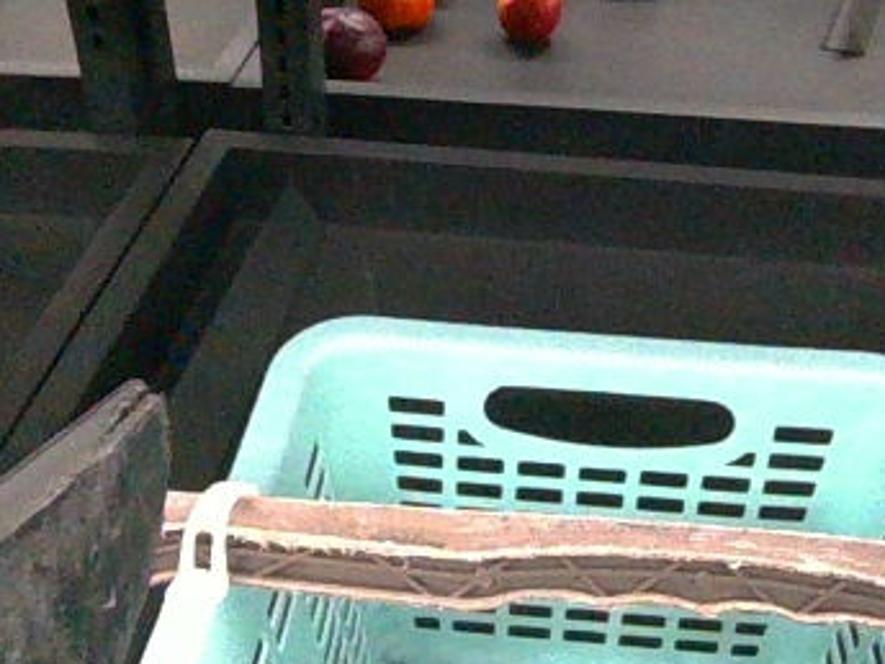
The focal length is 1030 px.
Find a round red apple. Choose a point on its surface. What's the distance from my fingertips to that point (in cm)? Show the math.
Where the fingertips would meet: pixel (591, 382), depth ≈ 10.2 cm
Round red apple: pixel (531, 3), depth ≈ 119.9 cm
Ahead = object depth − fingertip depth = 119.9 − 10.2 = 109.7 cm
Right of the fingertips ≈ 4.0 cm
Down from the fingertips ≈ -24.3 cm
Total distance = √(ahead² + right² + down²) = √(109.7² + 4.0² + (-24.3)²) = 112.4 cm
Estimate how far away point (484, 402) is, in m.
0.47
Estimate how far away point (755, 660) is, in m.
0.50
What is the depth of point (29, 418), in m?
0.57
